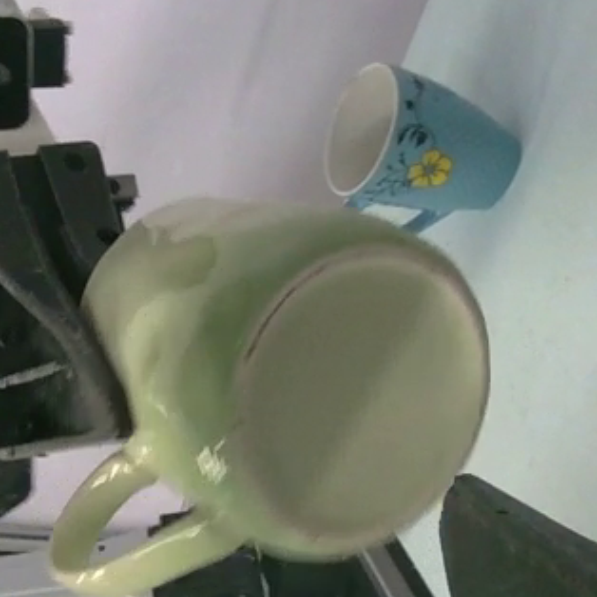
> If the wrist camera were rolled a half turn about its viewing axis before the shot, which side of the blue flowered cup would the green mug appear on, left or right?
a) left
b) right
b)
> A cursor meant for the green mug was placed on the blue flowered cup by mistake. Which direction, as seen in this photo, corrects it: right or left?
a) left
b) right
a)
